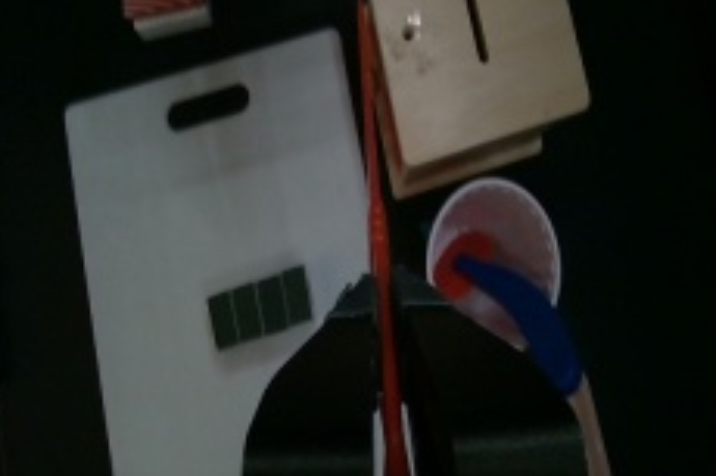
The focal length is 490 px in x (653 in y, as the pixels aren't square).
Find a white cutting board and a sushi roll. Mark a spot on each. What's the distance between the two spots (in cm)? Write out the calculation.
White cutting board: pixel (147, 465), depth: about 45.2 cm
Sushi roll: pixel (263, 312), depth: about 45.8 cm
Offset in the image plane: about 15.1 cm
Depth offset = 45.8 - 45.2 = 0.6 cm
Total distance = sqrt(offset in the image plane^2 + depth offset^2) = sqrt(15.1^2 + 0.6^2) = 15.1 cm
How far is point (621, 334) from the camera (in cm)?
47.3
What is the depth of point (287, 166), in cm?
47.5
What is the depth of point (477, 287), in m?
0.41
